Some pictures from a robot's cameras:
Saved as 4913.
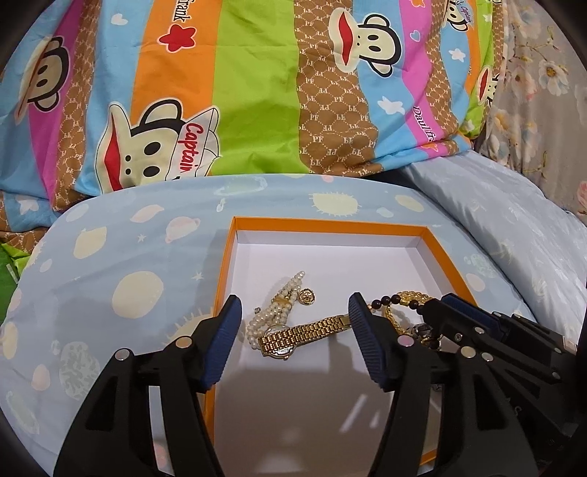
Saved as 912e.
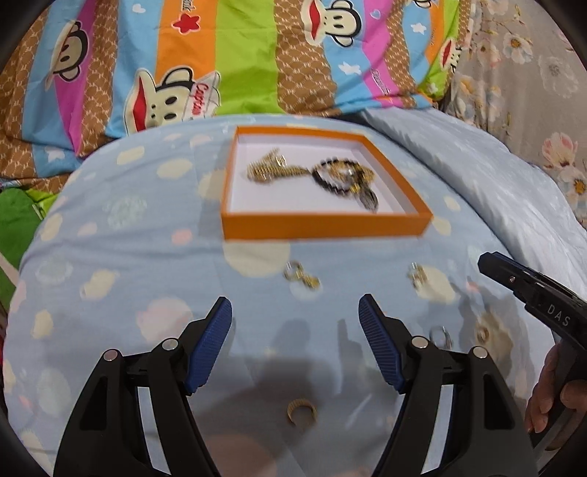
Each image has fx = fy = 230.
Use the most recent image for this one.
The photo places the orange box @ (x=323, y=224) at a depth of 0.187m.
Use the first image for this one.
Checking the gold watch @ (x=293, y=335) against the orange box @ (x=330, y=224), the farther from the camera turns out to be the orange box.
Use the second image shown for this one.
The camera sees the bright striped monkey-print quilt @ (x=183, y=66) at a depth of 0.331m.
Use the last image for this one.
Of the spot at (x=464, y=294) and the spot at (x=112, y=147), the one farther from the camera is the spot at (x=112, y=147).
